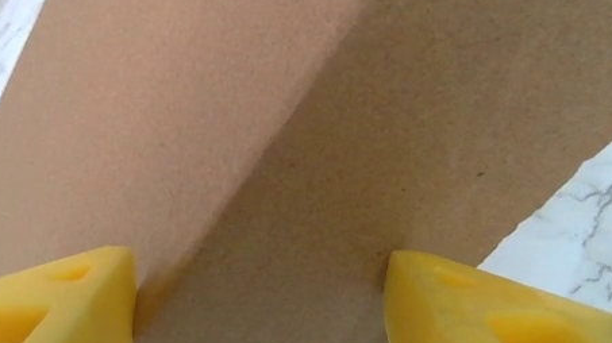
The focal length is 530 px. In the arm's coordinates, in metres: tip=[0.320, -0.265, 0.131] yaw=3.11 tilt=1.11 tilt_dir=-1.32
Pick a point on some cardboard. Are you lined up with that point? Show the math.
Cardboard: at (346, 22)
Spot straight below the gripper: (264, 275)
Offset right in the picture ≈ 0.030 m
Offset up in the picture ≈ 0.022 m
Picture right, in the arm's axes = (cos(yaw), sin(yaw)) = (cos(3.11), sin(3.11)) = (-1.000, 0.032)
Picture up, in the arm's axes = (-sin(yaw), cos(yaw)) = (-0.032, -1.000)
Move = offset right × picture right + offset up × picture up = 0.030 × (-1.000, 0.032) + 0.022 × (-0.032, -1.000) = (-0.031, -0.021) m
Goal = tip + move = (0.320, -0.265) + (-0.031, -0.021) = (0.289, -0.286) m
Distance to move = √((-0.031)² + (-0.021)²) = 0.037 m
Lined up (within 0.02 m)? 0.037 ≥ 0.02, so no
